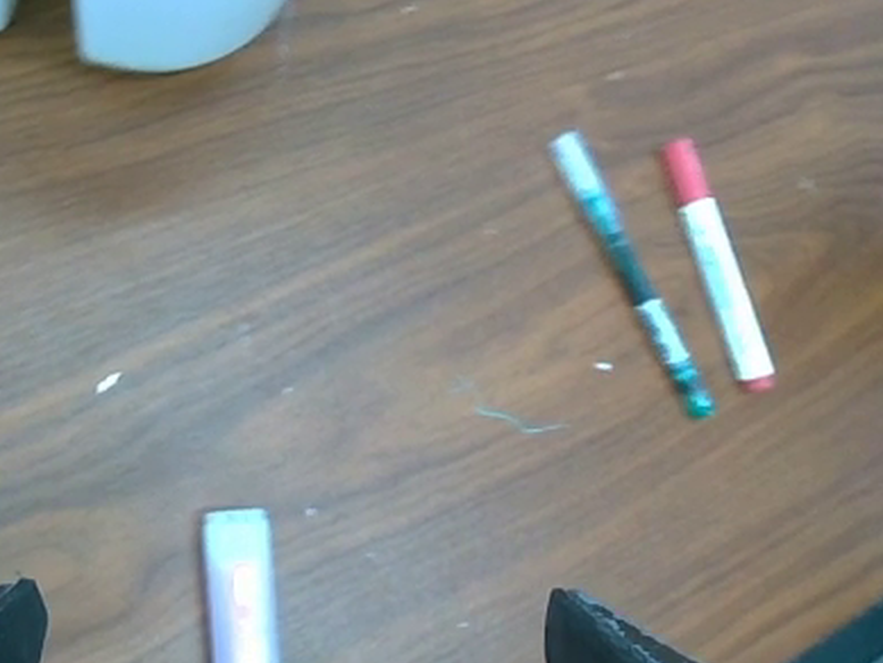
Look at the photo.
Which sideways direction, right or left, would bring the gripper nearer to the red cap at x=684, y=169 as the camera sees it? right
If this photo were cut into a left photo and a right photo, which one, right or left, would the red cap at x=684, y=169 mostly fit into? right
